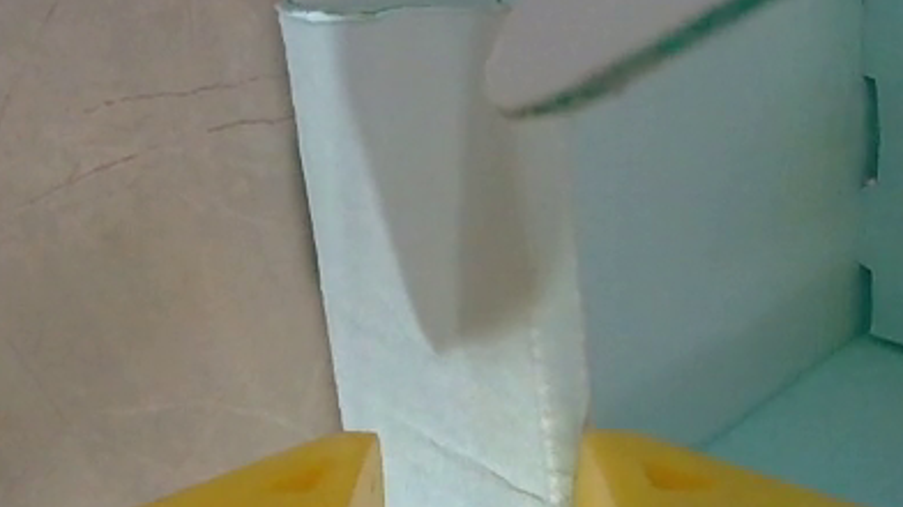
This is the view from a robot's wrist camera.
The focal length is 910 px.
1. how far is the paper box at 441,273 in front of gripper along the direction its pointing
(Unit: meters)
0.017
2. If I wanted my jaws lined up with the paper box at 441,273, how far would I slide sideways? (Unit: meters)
left 0.004
